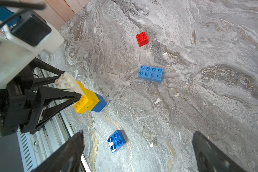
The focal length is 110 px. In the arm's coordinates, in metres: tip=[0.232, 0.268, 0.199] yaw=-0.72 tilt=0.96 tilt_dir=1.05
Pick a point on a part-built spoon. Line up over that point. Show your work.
Part-built spoon: at (86, 100)
Going straight down, the gripper lands at: (161, 137)
Error right in the picture ≈ -0.139 m
Error up in the picture ≈ 0.062 m
Picture right, in the arm's axes = (cos(yaw), sin(yaw)) = (cos(-0.72), sin(-0.72)) = (0.752, -0.659)
Picture up, in the arm's axes = (-sin(yaw), cos(yaw)) = (0.659, 0.752)
Move = error right × picture right + error up × picture up = -0.139 × (0.752, -0.659) + 0.062 × (0.659, 0.752) = (-0.064, 0.138) m
New position = tip + move = (0.232, 0.268) + (-0.064, 0.138) = (0.168, 0.406) m
Distance to move = √((-0.064)² + 0.138²) = 0.152 m
Lined up already (within 0.02 m)? 0.152 ≥ 0.02, so no
